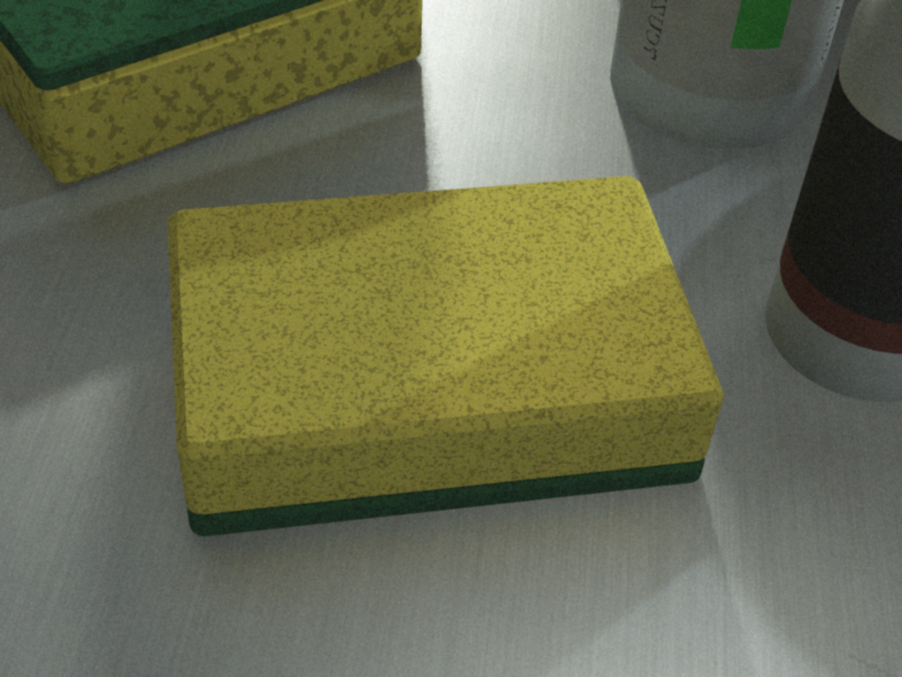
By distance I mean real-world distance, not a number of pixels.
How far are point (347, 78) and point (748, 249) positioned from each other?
110mm

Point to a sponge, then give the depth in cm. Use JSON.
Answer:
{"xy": [430, 353], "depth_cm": 25.5}

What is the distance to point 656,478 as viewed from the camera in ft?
0.87

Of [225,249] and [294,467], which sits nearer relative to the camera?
[294,467]

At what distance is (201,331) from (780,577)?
0.12 metres

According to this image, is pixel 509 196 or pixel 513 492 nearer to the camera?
pixel 513 492

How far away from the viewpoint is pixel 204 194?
0.32 meters

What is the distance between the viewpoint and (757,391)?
28.8 centimetres

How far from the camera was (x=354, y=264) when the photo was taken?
271mm

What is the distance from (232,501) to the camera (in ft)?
0.82

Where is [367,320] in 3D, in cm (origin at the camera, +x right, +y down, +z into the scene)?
(-1.6, -0.3, 26.1)

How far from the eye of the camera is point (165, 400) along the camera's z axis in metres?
0.28

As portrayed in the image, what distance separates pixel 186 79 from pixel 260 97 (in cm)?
2.2

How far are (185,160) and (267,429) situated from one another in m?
0.11

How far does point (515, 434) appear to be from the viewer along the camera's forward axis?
0.25 meters

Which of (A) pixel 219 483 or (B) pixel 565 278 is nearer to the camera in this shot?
(A) pixel 219 483

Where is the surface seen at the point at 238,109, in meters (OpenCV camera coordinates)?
(-0.052, -0.056, 0.335)

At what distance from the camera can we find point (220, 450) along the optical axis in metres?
0.24
